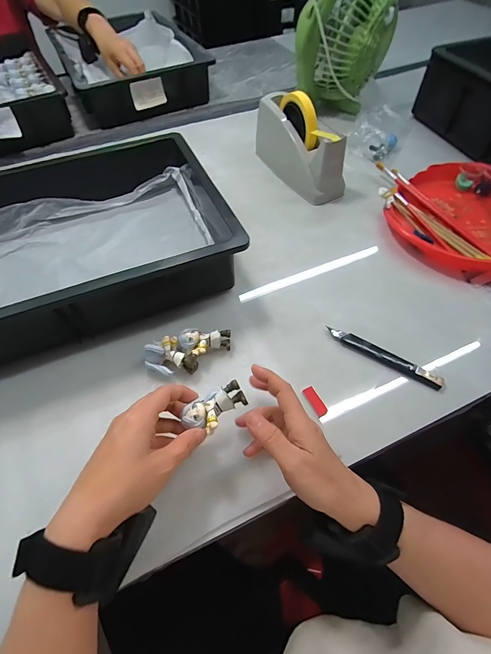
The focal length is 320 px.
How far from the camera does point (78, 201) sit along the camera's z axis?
0.542 metres

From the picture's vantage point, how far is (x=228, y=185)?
0.587m

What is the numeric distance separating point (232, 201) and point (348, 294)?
0.865ft

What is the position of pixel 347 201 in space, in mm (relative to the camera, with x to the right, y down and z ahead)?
(180, -220, 564)

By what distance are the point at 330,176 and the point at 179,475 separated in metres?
0.498

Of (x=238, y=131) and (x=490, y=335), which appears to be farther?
(x=238, y=131)

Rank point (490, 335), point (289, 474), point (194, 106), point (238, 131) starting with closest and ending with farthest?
point (289, 474) < point (490, 335) < point (238, 131) < point (194, 106)

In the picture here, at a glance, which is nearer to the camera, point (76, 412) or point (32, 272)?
point (76, 412)

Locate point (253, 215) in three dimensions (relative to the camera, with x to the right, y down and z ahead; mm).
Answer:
(13, -189, 543)

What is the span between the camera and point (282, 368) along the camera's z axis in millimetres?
387

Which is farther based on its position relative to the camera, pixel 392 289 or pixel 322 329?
pixel 392 289

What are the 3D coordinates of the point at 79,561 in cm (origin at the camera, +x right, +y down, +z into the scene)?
(-10.5, 14.9, 20.3)

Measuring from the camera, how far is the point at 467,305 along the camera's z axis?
440 millimetres

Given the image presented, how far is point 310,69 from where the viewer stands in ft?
2.118

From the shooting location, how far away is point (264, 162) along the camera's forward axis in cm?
64.3

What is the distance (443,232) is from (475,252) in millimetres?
56

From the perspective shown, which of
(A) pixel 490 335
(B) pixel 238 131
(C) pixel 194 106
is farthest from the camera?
(C) pixel 194 106

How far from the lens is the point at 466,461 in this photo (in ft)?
1.684

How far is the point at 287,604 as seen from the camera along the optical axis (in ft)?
1.509

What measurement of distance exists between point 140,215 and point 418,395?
50.1 centimetres

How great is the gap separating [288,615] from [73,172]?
84.4 cm

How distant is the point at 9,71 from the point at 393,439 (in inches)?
45.71

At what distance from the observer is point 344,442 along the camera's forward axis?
13.64 inches
